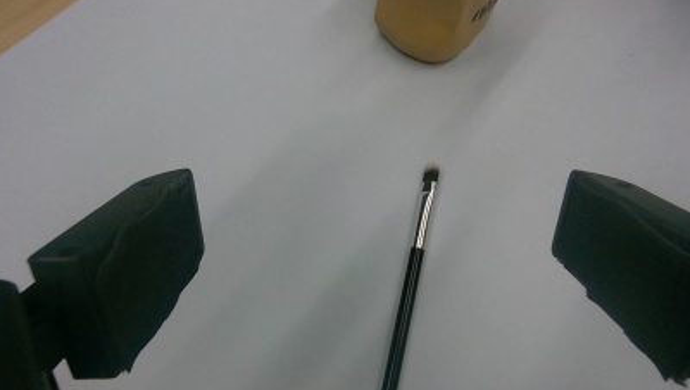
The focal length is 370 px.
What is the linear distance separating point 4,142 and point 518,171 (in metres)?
0.325

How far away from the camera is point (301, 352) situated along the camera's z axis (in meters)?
0.190

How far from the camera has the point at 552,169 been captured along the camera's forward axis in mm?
221

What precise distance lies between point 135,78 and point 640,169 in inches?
12.97

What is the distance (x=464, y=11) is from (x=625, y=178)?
136mm

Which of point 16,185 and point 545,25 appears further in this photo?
point 545,25

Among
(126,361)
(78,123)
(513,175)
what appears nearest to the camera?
(126,361)

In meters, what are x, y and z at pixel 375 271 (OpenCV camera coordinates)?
(0.017, 0.042, 0.204)

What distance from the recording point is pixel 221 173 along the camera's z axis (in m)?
0.229

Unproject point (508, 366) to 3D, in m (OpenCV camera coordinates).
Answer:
(0.081, 0.086, 0.183)

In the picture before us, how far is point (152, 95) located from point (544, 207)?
0.258 meters

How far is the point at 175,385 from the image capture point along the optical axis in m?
0.187

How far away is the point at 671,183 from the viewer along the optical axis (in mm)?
214

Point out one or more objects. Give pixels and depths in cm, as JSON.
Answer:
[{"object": "brush", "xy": [414, 266], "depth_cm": 20.2}]

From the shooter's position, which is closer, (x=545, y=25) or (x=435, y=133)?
(x=435, y=133)

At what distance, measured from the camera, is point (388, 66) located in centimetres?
25.3

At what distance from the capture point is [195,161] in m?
0.233

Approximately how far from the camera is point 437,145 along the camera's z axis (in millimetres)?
230
